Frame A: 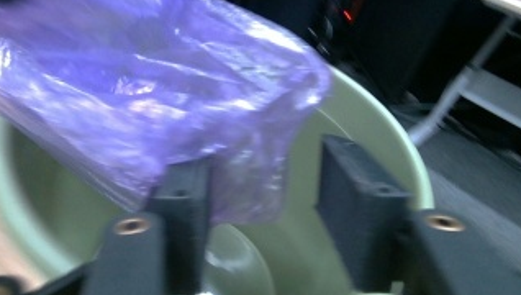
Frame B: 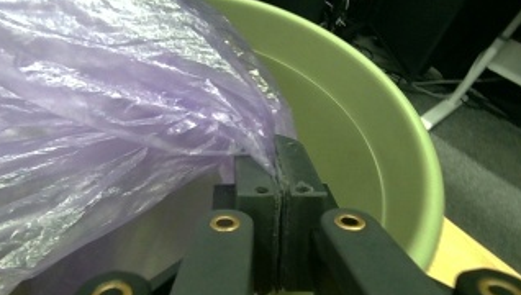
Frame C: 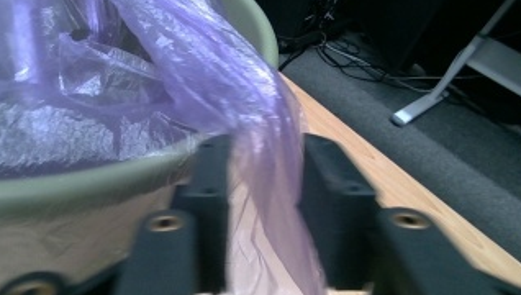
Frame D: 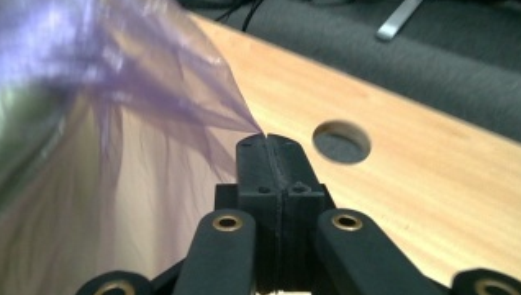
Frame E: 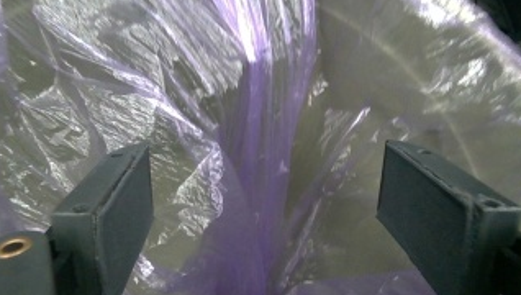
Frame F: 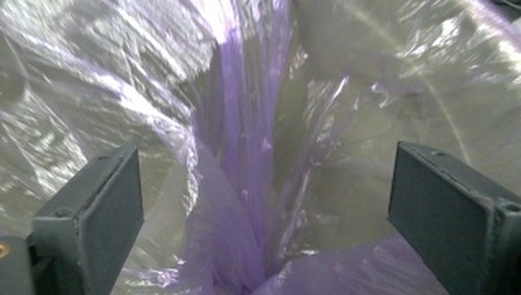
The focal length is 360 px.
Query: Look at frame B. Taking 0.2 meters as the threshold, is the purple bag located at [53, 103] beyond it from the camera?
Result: No.
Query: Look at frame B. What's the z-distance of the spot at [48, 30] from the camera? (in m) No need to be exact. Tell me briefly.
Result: Looks like 0.1 meters.
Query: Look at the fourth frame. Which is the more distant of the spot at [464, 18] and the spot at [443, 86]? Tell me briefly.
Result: the spot at [464, 18]
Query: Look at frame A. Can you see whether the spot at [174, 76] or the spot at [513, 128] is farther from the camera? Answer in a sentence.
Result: That would be the spot at [513, 128].
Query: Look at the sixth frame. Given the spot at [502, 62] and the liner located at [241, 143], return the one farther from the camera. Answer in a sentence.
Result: I think the liner located at [241, 143].
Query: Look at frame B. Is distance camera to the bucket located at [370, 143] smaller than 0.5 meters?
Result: Yes.
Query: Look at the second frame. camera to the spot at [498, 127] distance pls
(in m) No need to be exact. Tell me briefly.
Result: Estimated at 1.8 meters.
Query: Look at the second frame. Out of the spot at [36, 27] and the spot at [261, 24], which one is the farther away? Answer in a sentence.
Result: I'd go with the spot at [261, 24].
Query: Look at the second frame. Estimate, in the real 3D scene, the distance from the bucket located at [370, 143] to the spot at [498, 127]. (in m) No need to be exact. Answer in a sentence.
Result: The distance is about 1.9 meters.
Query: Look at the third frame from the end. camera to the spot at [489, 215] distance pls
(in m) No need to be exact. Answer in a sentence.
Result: I'd estimate 0.3 meters.
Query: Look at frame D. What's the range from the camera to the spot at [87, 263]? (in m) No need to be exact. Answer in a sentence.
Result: Its depth is about 0.2 meters.
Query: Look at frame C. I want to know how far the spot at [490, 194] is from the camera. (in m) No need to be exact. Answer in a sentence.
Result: The spot at [490, 194] sits about 1.5 meters away.
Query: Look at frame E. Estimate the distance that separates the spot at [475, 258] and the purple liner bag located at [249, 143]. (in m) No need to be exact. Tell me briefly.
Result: About 0.1 meters.
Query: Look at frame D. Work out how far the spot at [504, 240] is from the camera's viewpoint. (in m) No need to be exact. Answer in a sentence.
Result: It's roughly 0.3 meters from the lens.
